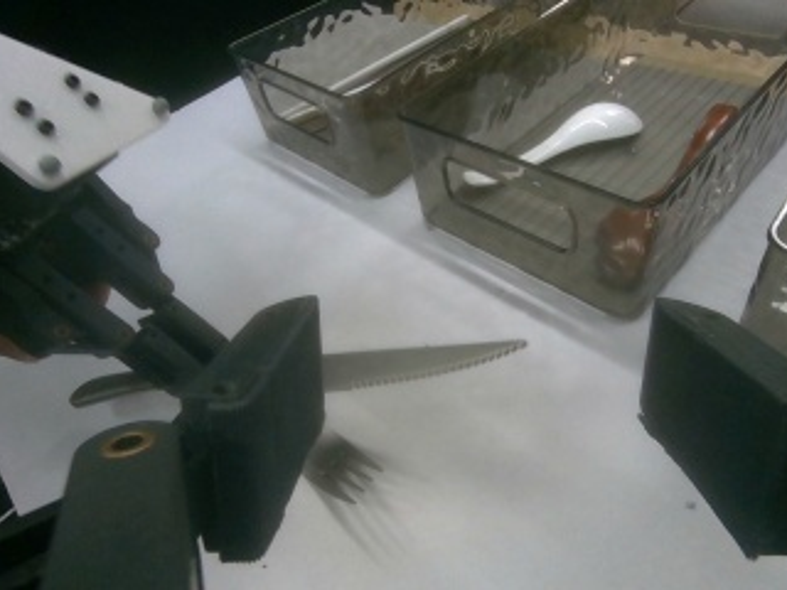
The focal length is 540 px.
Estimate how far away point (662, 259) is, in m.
0.25
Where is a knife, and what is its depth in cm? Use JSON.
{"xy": [394, 365], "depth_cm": 21.7}
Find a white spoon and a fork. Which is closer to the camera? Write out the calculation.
White spoon: pixel (603, 121), depth ≈ 35.6 cm
Fork: pixel (338, 465), depth ≈ 24.2 cm
Depths: 24.2 < 35.6
Closer: fork
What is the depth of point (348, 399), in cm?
26.6
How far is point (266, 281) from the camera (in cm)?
33.4
